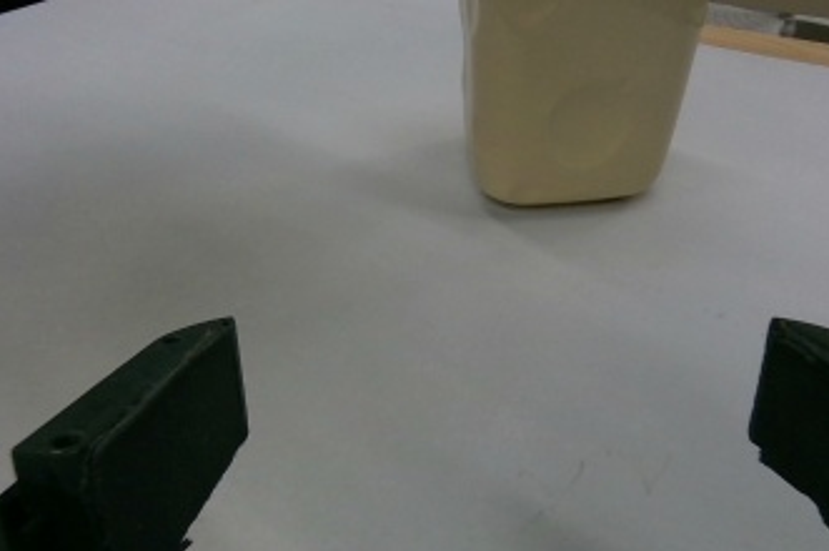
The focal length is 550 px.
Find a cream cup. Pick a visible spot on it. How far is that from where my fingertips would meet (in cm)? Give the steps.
Where the fingertips would meet: at (490, 331), depth ≈ 11.2 cm
Cream cup: at (574, 96), depth ≈ 19.8 cm
Ahead = object depth − fingertip depth = 19.8 − 11.2 = 8.6 cm
Right of the fingertips ≈ 3.8 cm
Down from the fingertips ≈ -8.1 cm
Straight-line distance = √(ahead² + right² + down²) = √(8.6² + 3.8² + (-8.1)²) = 12.4 cm
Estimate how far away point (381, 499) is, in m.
0.151
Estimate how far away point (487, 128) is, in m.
0.213
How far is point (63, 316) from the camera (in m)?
0.208
